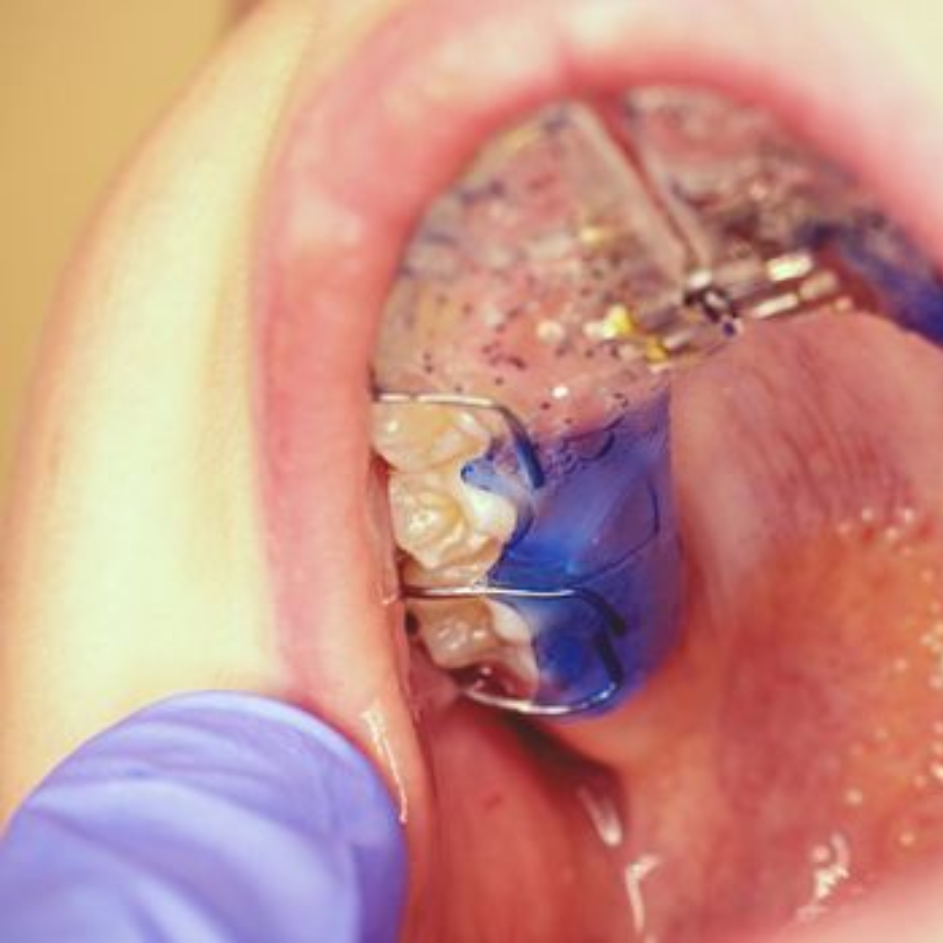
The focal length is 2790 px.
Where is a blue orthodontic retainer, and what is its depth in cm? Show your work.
Position in the image: (591, 556)
Endpoints: (588, 712), (591, 429)
Size in the image = sqrt((591 - 588)^2 + (712 - 429)^2) = 283 px
Actual size: about 2.1 cm
Depth = focal length * actual size / size in the image = 2790 * 2.1 / 283 = 20.7 cm
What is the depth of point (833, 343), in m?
0.22
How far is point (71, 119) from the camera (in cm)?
26.3
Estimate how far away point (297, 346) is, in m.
0.17
